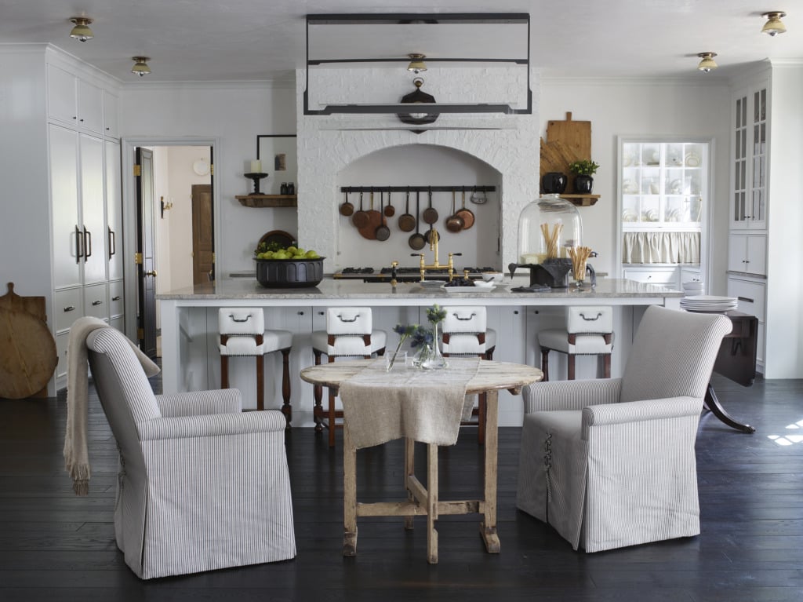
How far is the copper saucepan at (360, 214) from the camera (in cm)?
810.9
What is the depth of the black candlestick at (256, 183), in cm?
785.2
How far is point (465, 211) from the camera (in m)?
8.102
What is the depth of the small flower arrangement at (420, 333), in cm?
336.5
